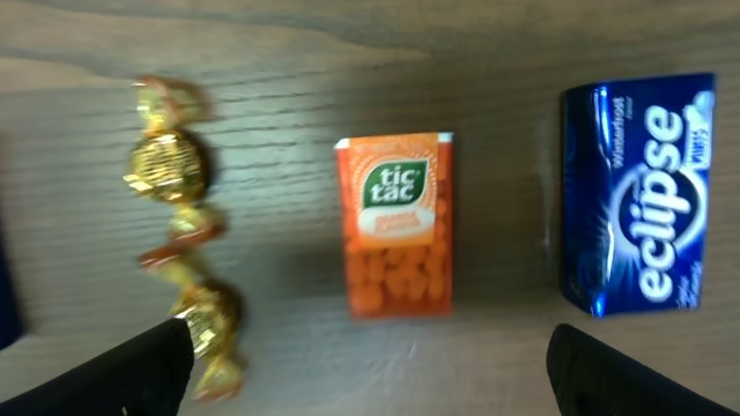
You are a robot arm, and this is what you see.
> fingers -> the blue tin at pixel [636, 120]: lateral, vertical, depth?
right: 80 mm; up: 48 mm; forward: 48 mm
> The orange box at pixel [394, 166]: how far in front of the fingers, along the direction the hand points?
44 mm
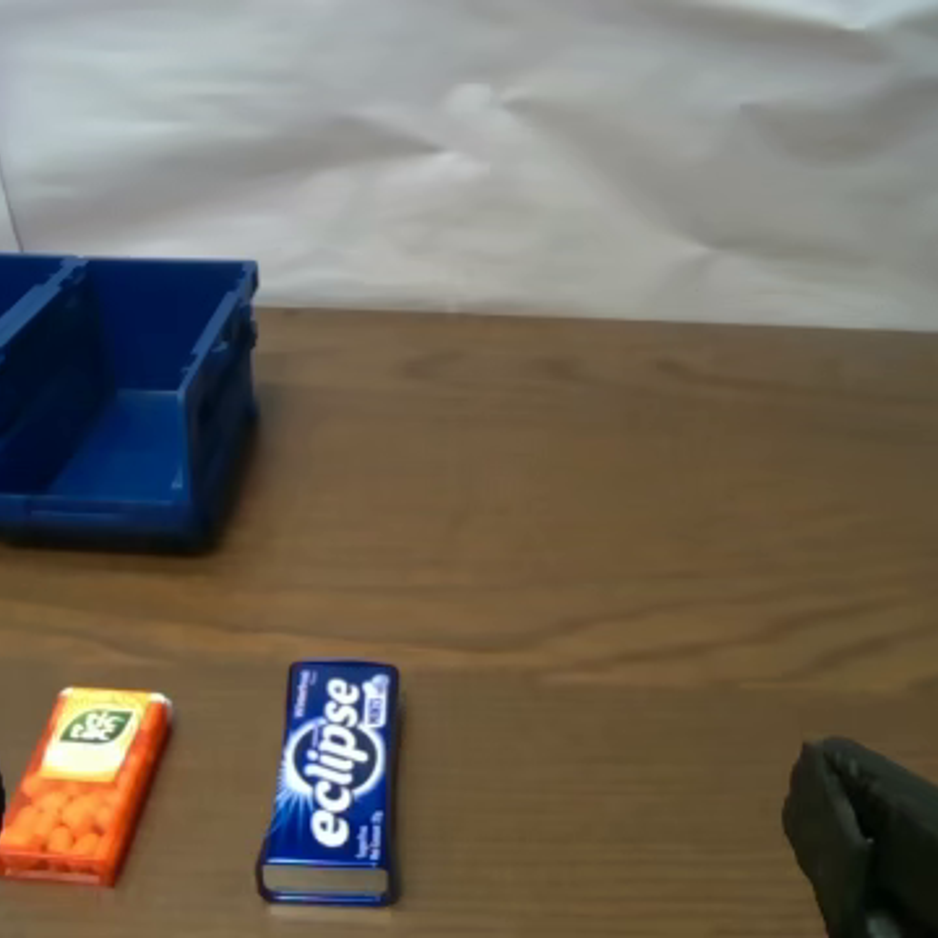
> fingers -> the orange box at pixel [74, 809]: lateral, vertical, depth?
left: 102 mm; down: 137 mm; forward: 104 mm
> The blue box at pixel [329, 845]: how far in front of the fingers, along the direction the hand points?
91 mm
